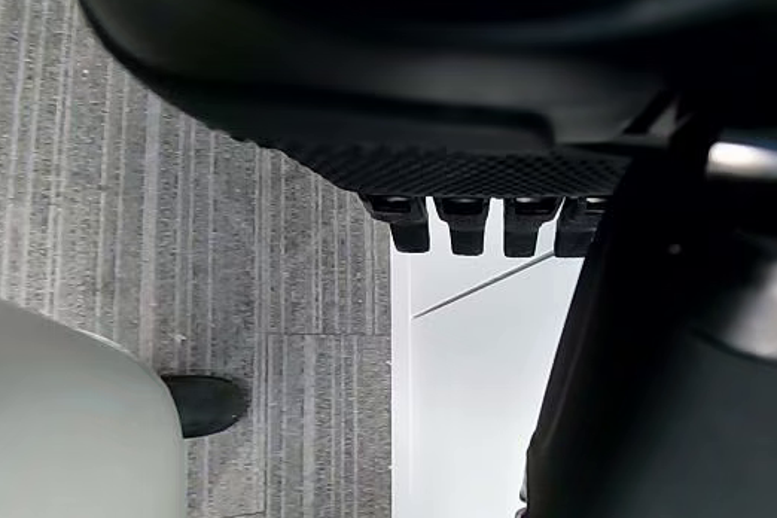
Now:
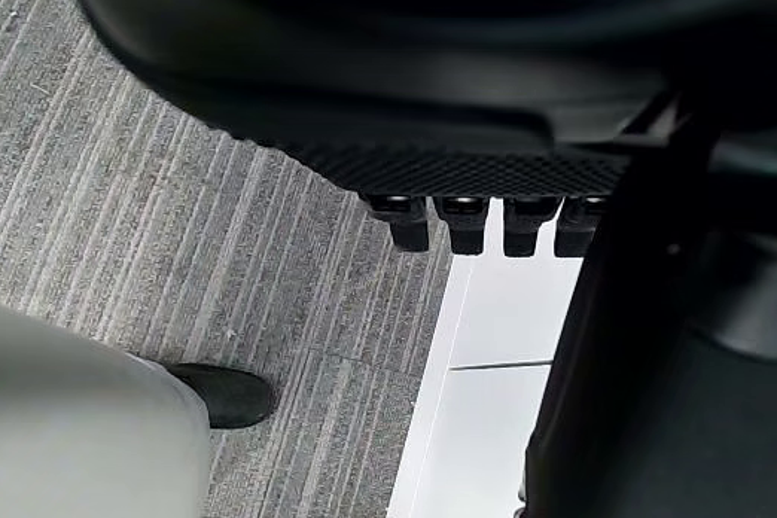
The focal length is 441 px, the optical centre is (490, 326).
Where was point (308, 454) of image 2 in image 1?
[298, 436]
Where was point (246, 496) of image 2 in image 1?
[247, 490]
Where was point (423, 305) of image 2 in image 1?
[372, 262]
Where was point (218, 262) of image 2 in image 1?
[142, 269]
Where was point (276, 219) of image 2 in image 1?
[189, 209]
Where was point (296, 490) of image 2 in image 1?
[296, 472]
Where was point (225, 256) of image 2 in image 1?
[148, 261]
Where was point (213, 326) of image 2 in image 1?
[159, 336]
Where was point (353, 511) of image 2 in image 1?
[358, 477]
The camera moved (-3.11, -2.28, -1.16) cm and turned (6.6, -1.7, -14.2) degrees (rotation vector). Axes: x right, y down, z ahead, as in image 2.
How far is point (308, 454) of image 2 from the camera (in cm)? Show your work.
Same point in image 1: (298, 436)
Lens distortion: small
Without the rotation = (298, 436) rotated by (-6.6, 1.7, 14.2) degrees = (280, 439)
Parallax in x = 280 - 308 = -28 px
Pixels from centre = 280 - 490 = -210 px
Depth = (focal length * move right - pixels from centre * move ahead) / parallax = (441 * (-3.11) - (-210) * (-1.16)) / (-28) = (-1371.51 - 243.6) / (-28) = -1615.11 / (-28) = 57.7 cm
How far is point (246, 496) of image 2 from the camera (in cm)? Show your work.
Same point in image 1: (247, 490)
Lens distortion: small
Without the rotation = (247, 490) rotated by (-6.6, 1.7, 14.2) degrees = (214, 480)
Parallax in x = 214 - 246 = -32 px
Pixels from centre = 214 - 490 = -276 px
Depth = (focal length * move right - pixels from centre * move ahead) / parallax = (441 * (-3.11) - (-276) * (-1.16)) / (-32) = (-1371.51 - 320.16) / (-32) = -1691.67 / (-32) = 52.9 cm
